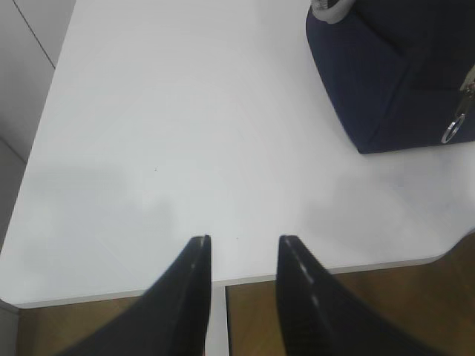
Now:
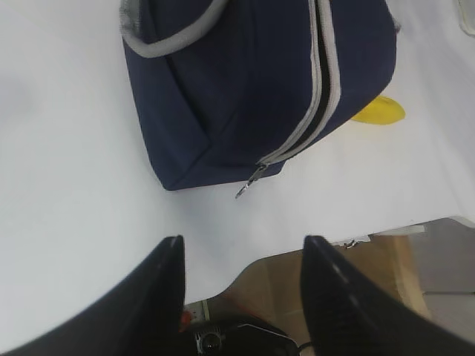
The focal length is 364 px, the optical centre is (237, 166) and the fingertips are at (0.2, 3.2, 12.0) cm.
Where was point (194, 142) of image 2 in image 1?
[389, 74]
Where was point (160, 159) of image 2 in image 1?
[353, 118]
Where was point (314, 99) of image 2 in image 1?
out of view
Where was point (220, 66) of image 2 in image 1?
out of view
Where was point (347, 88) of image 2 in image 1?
out of view
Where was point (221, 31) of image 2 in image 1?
out of view
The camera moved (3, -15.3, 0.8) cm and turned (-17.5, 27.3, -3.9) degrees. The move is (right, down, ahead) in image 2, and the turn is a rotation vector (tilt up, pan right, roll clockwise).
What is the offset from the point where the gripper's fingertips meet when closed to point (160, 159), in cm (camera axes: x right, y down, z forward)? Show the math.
In image 1: (353, 118)
Lens distortion: small
Without the rotation = (353, 118) rotated by (17.5, -27.3, 3.9) degrees = (183, 1)
Parallax in y = 1 - 159 = -158 px
Pixels from centre = 1 - 166 = -165 px
Depth = (focal length * move down - pixels from centre * move ahead) / parallax = (364 * (-15.3) - (-165) * 0.8) / (-158) = (-5569.2 - (-132)) / (-158) = -5437.2 / (-158) = 34.4 cm
Right of the camera = (x - centre x) * depth / focal length = (160 - 237) * 34.4 / 364 = -7.3 cm
Down from the camera = (y - centre y) * depth / focal length = (159 - 166) * 34.4 / 364 = -0.7 cm
Offset = (right, down, depth) - fingertips = (-7.3, -0.7, 34.4) - (0.2, 3.2, 12.0) = (-7.5, -3.9, 22.4) cm
Between the fingers? no
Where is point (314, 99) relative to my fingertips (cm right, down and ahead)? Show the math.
In image 1: out of view, so can't triangulate
Depth by eye ≈ 22.9 cm
Right of the camera = (x - centre x) * depth / focal length = (314 - 237) * 22.9 / 364 = 4.8 cm
Down from the camera = (y - centre y) * depth / focal length = (99 - 166) * 22.9 / 364 = -4.2 cm
Offset = (right, down, depth) - fingertips = (4.8, -4.2, 22.9) - (0.2, 3.2, 12.0) = (4.6, -7.4, 10.9) cm
Between the fingers? no
